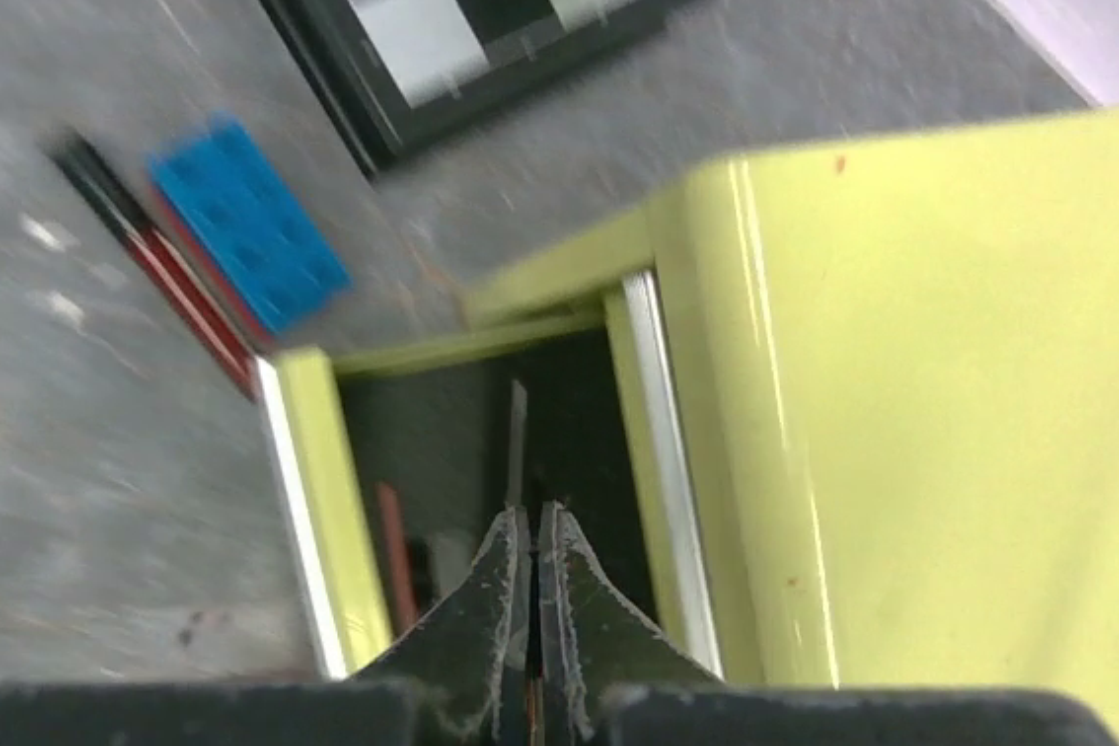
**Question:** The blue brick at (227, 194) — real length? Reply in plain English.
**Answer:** Roughly 6.3cm.

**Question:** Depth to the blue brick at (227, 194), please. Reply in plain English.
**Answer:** Its depth is about 26.8cm.

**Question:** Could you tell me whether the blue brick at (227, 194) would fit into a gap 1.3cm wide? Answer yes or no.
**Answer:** No

